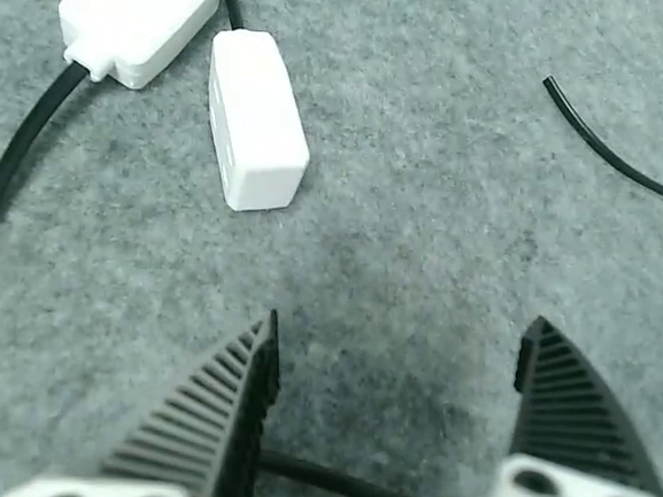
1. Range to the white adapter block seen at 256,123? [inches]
Somewhere near 5.7 in.
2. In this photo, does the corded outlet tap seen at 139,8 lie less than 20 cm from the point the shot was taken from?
Yes
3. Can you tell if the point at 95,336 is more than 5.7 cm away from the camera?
Yes
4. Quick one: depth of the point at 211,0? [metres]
0.169 m.
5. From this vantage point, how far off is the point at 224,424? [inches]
Close to 3.4 in.
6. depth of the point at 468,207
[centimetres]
Looks like 20.8 cm.
